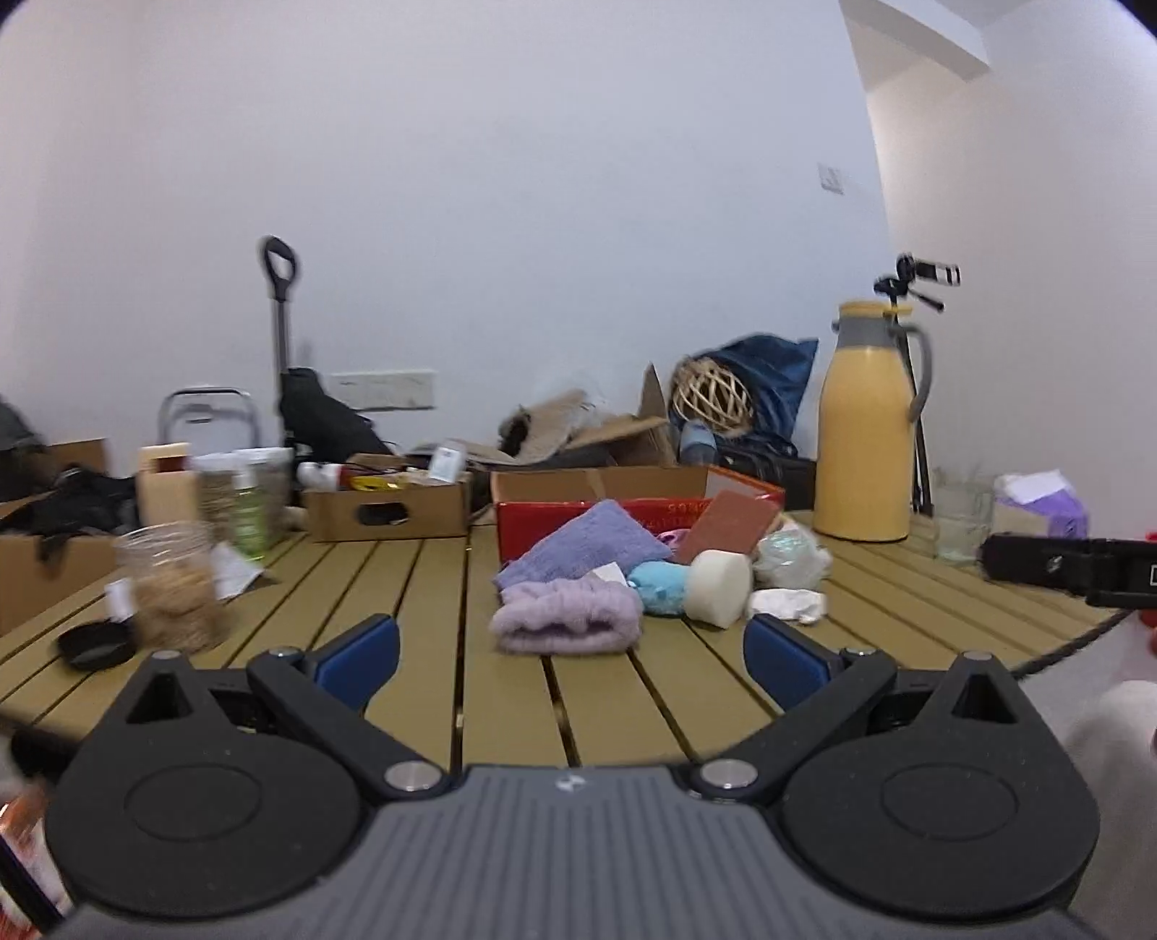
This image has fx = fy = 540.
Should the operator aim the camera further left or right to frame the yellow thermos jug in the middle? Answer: right
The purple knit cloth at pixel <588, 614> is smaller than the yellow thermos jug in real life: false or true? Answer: true
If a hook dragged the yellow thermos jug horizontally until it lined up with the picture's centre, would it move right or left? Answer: left
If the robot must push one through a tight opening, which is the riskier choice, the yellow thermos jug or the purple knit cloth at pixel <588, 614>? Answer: the yellow thermos jug
